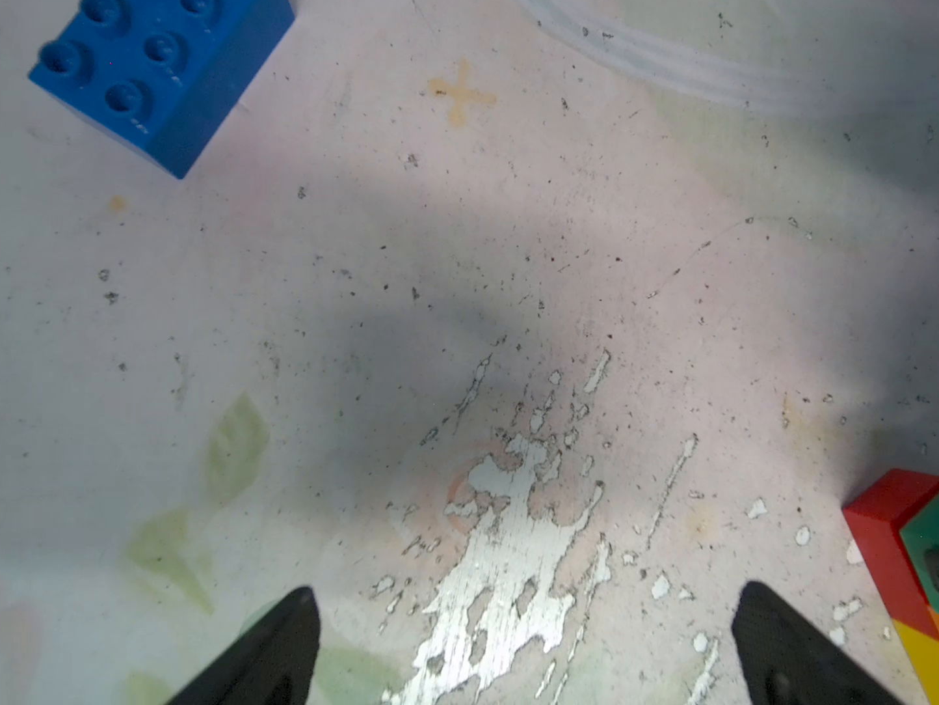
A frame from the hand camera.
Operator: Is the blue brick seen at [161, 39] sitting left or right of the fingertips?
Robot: For the blue brick seen at [161, 39], it's left.
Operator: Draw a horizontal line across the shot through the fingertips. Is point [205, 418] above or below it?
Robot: Point [205, 418] appears above the fingertips in the shot.
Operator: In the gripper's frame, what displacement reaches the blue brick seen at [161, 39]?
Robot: Move 10.1 cm left, 10.3 cm up and 8.1 cm forward.
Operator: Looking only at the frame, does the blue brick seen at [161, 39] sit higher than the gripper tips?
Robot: Yes.
